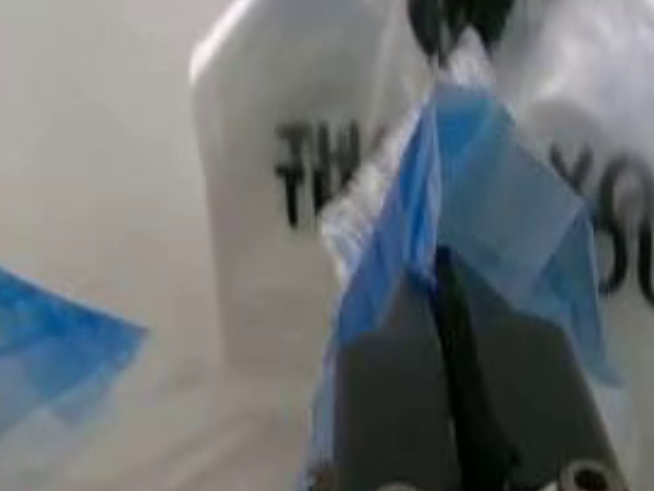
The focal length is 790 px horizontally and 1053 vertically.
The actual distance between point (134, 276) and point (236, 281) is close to 12.7 centimetres.
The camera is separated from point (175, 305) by 56.6 centimetres.
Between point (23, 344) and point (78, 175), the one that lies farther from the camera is point (78, 175).
